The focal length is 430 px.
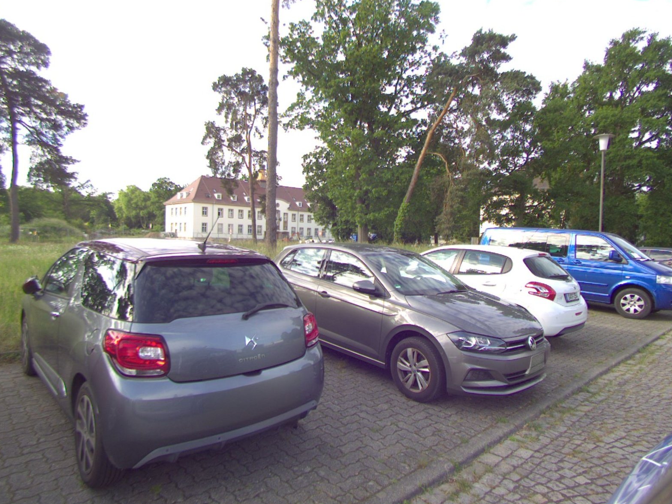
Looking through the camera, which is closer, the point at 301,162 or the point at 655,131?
the point at 655,131

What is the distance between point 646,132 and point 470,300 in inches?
2204

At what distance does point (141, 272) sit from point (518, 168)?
52.5 metres

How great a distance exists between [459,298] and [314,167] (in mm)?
65536

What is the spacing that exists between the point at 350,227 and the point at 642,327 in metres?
61.9

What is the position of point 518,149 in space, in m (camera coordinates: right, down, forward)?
(20.45, -11.07, 48.96)

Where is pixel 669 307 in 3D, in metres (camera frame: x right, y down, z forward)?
(7.19, 1.16, 9.62)

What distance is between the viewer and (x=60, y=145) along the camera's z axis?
39960 mm

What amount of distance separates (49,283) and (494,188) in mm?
46645

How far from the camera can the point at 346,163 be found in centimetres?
4299

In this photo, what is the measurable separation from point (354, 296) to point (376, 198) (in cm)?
4410

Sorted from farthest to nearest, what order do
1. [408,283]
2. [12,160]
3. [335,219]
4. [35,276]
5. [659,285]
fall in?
[335,219], [12,160], [659,285], [408,283], [35,276]

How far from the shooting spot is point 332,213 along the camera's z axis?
233ft

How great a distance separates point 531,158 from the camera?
167 ft

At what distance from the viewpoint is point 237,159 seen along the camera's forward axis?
5280cm

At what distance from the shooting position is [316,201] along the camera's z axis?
2934 inches

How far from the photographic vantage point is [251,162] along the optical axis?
169 feet

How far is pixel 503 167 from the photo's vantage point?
49510 mm

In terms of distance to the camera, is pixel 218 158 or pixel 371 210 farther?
pixel 218 158

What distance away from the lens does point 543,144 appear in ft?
169

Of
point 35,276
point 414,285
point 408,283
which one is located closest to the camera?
point 35,276

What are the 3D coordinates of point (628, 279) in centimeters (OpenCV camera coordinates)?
(662, 61, 1003)
